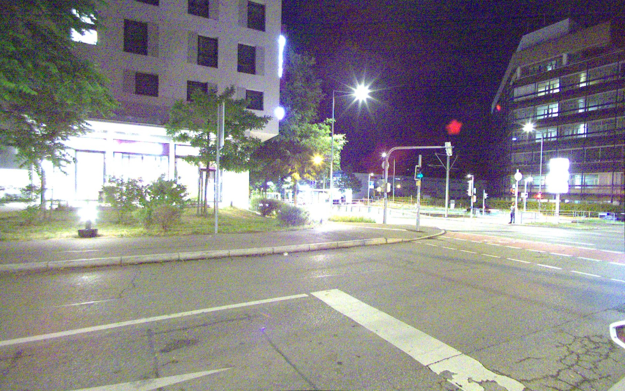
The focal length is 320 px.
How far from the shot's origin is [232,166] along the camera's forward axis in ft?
50.9

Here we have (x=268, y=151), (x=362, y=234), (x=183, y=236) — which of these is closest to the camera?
(x=183, y=236)

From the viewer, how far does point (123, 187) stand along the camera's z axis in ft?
35.6

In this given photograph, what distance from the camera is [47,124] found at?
9.07 m

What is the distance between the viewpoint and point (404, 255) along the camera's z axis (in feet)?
26.4

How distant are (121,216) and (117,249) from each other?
5937 millimetres

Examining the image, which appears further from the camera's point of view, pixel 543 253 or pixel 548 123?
pixel 548 123

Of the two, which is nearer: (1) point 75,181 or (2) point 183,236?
(2) point 183,236

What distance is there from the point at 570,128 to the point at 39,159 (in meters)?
64.9

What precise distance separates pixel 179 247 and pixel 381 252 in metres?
4.88

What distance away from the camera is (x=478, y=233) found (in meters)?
14.1

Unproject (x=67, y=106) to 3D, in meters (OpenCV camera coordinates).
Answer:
(-7.64, -2.71, 9.88)

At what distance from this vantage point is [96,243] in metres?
7.07

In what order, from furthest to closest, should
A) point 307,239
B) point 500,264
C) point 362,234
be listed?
point 362,234
point 307,239
point 500,264

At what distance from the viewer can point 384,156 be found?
875 inches

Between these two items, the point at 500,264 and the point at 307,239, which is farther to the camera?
the point at 307,239

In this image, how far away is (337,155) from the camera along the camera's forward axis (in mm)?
33440

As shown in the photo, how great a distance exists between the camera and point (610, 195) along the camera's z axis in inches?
1847

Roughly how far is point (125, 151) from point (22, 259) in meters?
14.8

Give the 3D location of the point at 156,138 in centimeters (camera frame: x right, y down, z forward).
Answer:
(-946, -337, 1913)

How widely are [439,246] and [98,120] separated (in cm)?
1647

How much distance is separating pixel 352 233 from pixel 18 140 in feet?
31.4

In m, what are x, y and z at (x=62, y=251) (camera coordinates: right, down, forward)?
(-4.96, 1.01, 6.32)
